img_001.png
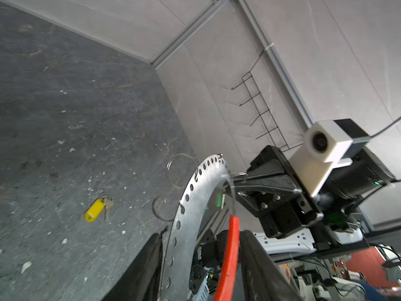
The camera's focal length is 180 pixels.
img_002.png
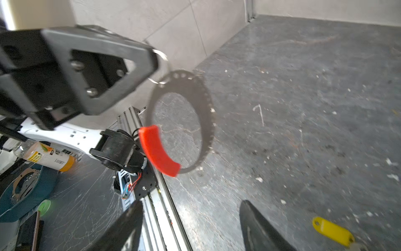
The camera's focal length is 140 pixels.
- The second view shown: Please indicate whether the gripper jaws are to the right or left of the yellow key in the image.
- Left
